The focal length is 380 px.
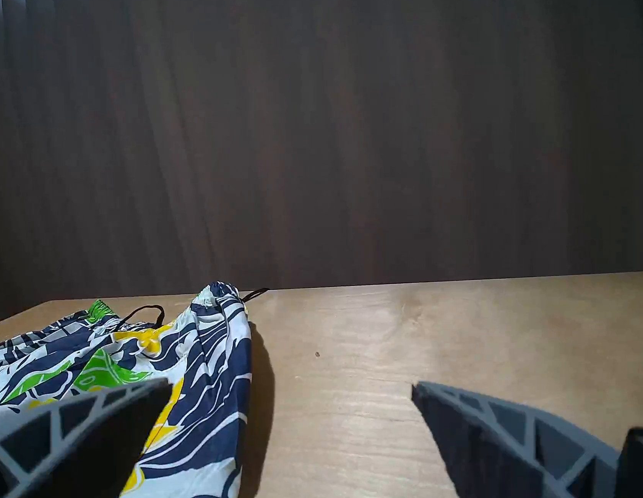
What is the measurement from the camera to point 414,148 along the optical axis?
3.102ft

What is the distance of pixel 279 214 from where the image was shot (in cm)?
113.8

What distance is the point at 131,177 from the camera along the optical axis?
1314 mm

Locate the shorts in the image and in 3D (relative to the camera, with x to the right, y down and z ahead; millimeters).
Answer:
(177, 433), at (-100, 129, 240)

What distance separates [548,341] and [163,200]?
127.1 centimetres

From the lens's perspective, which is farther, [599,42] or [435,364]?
[599,42]

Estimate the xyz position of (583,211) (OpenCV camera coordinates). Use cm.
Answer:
(60.4, -9.2, 82.8)

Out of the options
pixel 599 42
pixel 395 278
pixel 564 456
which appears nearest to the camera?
pixel 564 456

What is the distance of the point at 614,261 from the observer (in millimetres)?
823

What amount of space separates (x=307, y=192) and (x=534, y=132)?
1.924 ft

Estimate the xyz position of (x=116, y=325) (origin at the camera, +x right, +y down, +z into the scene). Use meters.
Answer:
(-0.258, 0.094, 0.436)

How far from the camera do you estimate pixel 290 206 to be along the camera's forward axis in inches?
44.01

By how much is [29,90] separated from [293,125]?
129.3 cm

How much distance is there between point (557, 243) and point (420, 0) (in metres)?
0.653

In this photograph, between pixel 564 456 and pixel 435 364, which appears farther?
pixel 435 364

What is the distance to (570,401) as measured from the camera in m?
0.215

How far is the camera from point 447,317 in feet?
1.191

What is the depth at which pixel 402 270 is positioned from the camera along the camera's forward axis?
3.419ft
